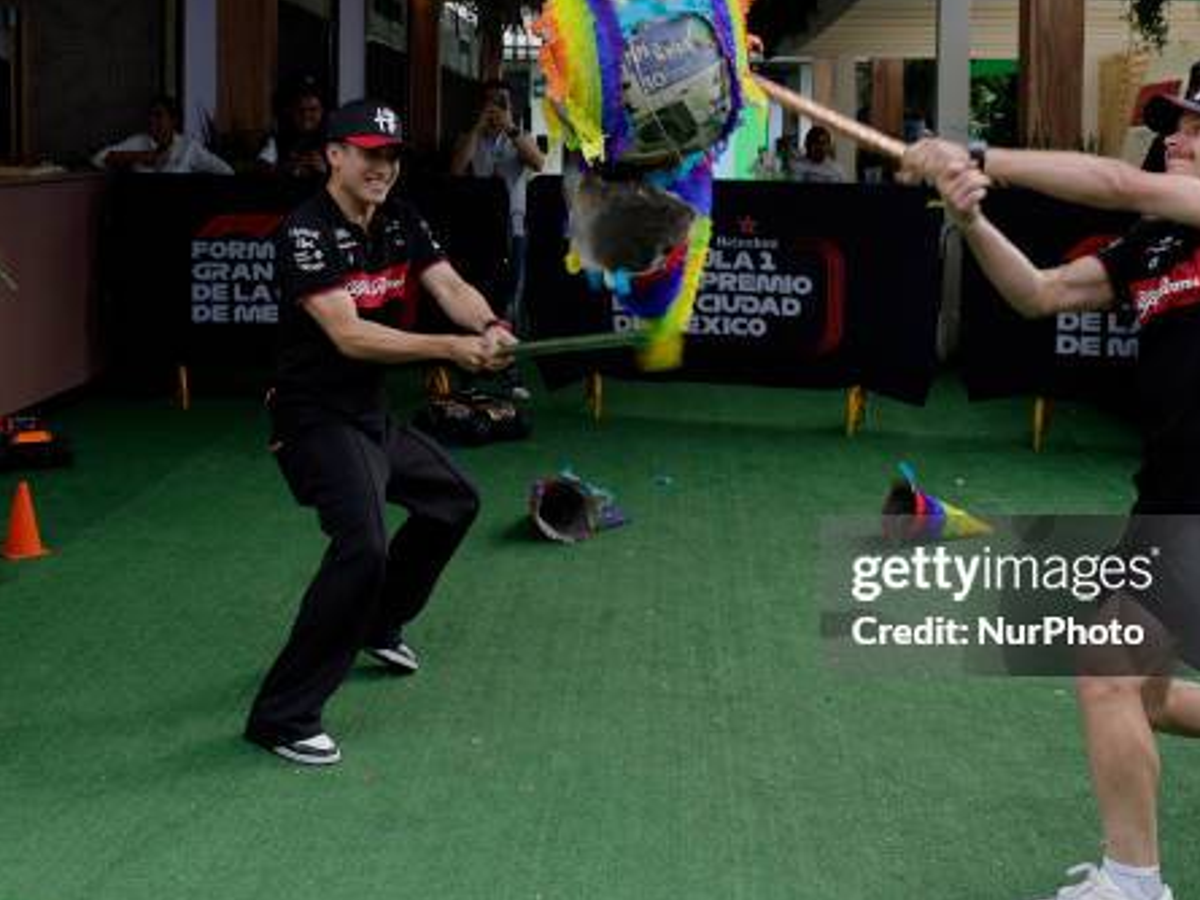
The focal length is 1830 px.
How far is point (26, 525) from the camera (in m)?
7.52
